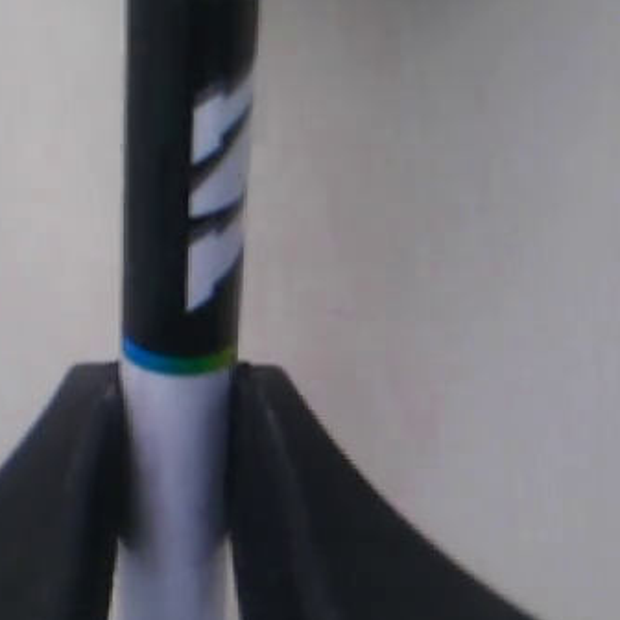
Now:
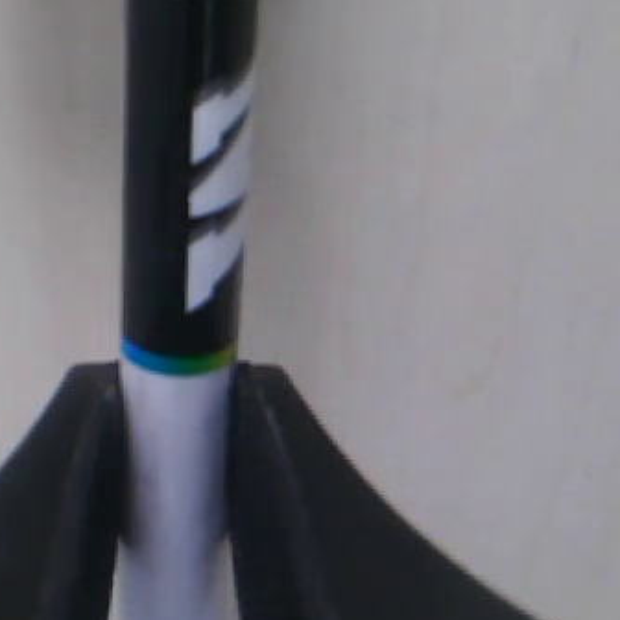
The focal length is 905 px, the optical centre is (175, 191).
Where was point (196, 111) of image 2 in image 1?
moved
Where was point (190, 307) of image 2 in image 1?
moved
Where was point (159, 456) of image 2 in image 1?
moved
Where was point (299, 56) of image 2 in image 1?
out of view
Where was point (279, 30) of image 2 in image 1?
out of view
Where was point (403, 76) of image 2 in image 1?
out of view
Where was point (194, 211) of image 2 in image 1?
moved
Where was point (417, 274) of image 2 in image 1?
out of view
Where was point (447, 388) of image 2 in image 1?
out of view
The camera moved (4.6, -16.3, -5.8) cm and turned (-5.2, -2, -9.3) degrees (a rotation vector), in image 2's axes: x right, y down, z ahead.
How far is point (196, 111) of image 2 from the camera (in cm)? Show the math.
Match in image 1: it moved, so can't triangulate
Estimated depth: about 8.5 cm
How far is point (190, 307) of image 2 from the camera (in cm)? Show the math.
Match in image 1: it moved, so can't triangulate
Estimated depth: about 9.2 cm
